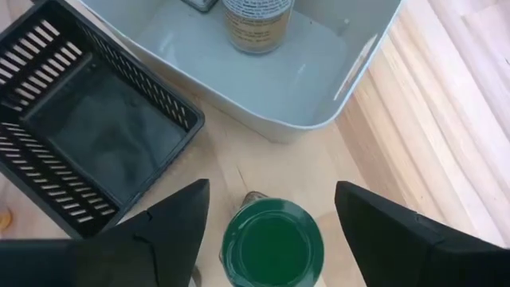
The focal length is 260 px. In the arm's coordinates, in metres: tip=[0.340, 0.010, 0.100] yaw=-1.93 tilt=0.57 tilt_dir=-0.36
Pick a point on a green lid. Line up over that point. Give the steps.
Green lid: pixel (271, 244)
Spot straight below the gripper: (265, 194)
Offset right in the image ~ -0.002 m
Offset up in the image ~ -0.023 m
Image right, in the arm's axes = (cos(yaw), sin(yaw)) = (cos(-1.93), sin(-1.93)) = (-0.352, -0.936)
Image up, in the arm's axes = (-sin(yaw), cos(yaw)) = (0.936, -0.352)
Move = offset right * image right + offset up * image up = -0.002 * (-0.352, -0.936) + (-0.023) * (0.936, -0.352) = (-0.021, 0.010) m
Target = tip + move = (0.340, 0.010) + (-0.021, 0.010) = (0.319, 0.020) m
Length of the move = sqrt((-0.021)**2 + 0.010**2) = 0.023 m
Lined up to begin with (within 0.02 m)? 0.023 >= 0.02, so no
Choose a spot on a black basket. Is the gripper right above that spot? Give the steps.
Black basket: pixel (88, 136)
Spot straight below the gripper: (265, 194)
Offset right in the image ~ -0.154 m
Offset up in the image ~ 0.049 m
Image right, in the arm's axes = (cos(yaw), sin(yaw)) = (cos(-1.93), sin(-1.93)) = (-0.352, -0.936)
Image up, in the arm's axes = (-sin(yaw), cos(yaw)) = (0.936, -0.352)
Move = offset right * image right + offset up * image up = -0.154 * (-0.352, -0.936) + 0.049 * (0.936, -0.352) = (0.100, 0.127) m
Target = tip + move = (0.340, 0.010) + (0.100, 0.127) = (0.440, 0.137) m
Length of the move = sqrt(0.100**2 + 0.127**2) = 0.162 m
Lined up (within 0.02 m)? 0.162 >= 0.02, so no
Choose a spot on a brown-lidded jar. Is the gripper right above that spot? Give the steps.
Brown-lidded jar: pixel (255, 19)
Spot straight below the gripper: (265, 194)
Offset right in the image ~ -0.009 m
Offset up in the image ~ 0.126 m
Image right, in the arm's axes = (cos(yaw), sin(yaw)) = (cos(-1.93), sin(-1.93)) = (-0.352, -0.936)
Image up, in the arm's axes = (-sin(yaw), cos(yaw)) = (0.936, -0.352)
Move = offset right * image right + offset up * image up = -0.009 * (-0.352, -0.936) + 0.126 * (0.936, -0.352) = (0.121, -0.036) m
Target = tip + move = (0.340, 0.010) + (0.121, -0.036) = (0.461, -0.026) m
Length of the move = sqrt(0.121**2 + (-0.036)**2) = 0.126 m
Lined up (within 0.02 m)? 0.126 >= 0.02, so no
